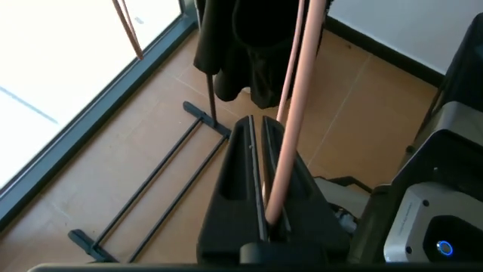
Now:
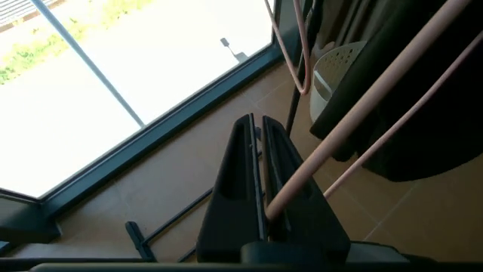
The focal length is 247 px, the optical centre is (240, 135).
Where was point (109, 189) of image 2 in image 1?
[38, 203]
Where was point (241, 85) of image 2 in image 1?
[159, 61]
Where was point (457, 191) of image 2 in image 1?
[365, 119]
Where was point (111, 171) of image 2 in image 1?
[34, 184]
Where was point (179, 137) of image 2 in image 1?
[106, 129]
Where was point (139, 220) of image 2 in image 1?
[84, 225]
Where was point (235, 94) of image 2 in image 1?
[156, 72]
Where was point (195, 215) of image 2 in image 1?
[143, 202]
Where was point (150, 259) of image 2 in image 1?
[106, 259]
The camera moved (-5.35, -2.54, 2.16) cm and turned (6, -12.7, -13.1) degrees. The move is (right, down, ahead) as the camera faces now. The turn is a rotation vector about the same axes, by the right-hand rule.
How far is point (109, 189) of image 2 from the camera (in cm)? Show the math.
Match in image 1: (38, 203)
Lens distortion: too large to triangulate
Depth by eye ≈ 121.2 cm
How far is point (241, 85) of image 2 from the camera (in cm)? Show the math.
Match in image 1: (159, 61)
Lens distortion: small
Corrected for the turn = (159, 61) rotated by (-6, 12.7, 13.1) degrees = (232, 81)
Parallax in x = 232 - 241 = -9 px, too small to triangulate
Depth by eye ≈ 144.9 cm
